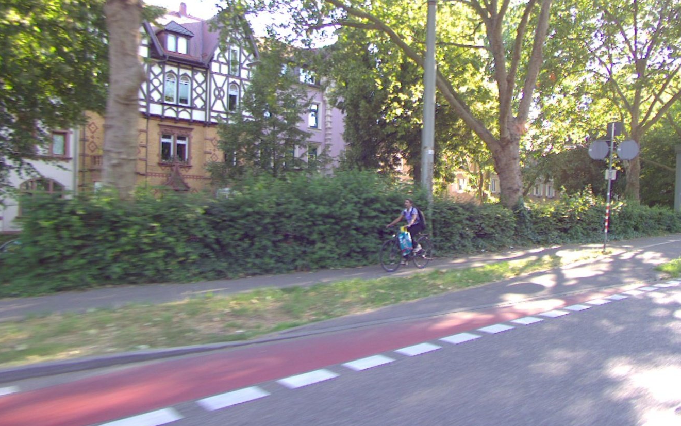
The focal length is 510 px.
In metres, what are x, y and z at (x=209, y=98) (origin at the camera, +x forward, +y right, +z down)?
(35.51, -9.14, -7.70)

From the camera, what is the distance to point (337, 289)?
27.9 ft

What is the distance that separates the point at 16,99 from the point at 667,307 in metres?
18.3

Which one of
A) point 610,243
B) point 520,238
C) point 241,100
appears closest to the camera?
point 520,238

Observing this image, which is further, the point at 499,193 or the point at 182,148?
the point at 182,148

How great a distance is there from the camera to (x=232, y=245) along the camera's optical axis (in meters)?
10.3

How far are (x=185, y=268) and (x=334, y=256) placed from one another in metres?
3.59

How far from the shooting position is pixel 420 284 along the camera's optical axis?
30.3ft

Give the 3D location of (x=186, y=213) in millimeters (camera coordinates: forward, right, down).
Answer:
(9075, -2731, 12)

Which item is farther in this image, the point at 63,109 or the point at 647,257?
the point at 63,109

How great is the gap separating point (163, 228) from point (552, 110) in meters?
31.1

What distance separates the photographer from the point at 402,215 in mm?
11688

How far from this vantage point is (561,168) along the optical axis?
46.3 m

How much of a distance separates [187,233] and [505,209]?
10.4 metres

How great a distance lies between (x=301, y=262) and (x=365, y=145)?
826 inches

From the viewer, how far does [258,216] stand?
10.3m

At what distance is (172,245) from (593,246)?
1354 centimetres

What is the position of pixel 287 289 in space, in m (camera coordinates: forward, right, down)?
(8.34, -0.86, 1.20)

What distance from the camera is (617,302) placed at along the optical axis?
26.8ft

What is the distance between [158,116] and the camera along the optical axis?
33.6 m

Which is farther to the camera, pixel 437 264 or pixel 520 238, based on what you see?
pixel 520 238

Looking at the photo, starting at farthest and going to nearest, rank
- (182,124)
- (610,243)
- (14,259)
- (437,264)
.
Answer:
(182,124), (610,243), (437,264), (14,259)

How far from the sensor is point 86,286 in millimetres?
8113
